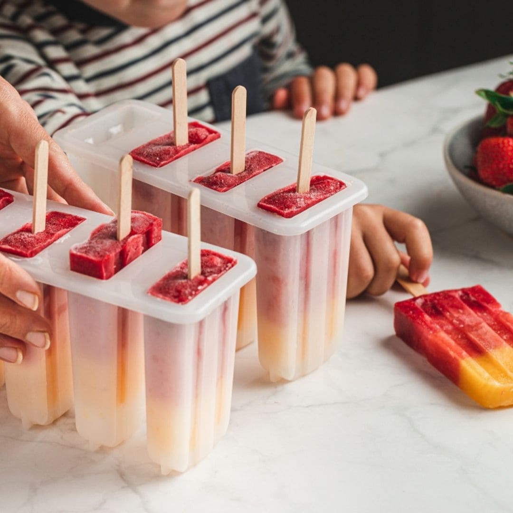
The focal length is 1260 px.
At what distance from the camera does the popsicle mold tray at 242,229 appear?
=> 87 cm
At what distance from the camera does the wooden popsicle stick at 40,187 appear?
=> 80 cm
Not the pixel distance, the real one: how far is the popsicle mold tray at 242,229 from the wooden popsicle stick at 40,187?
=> 15 cm
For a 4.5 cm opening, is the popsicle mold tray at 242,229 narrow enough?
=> no
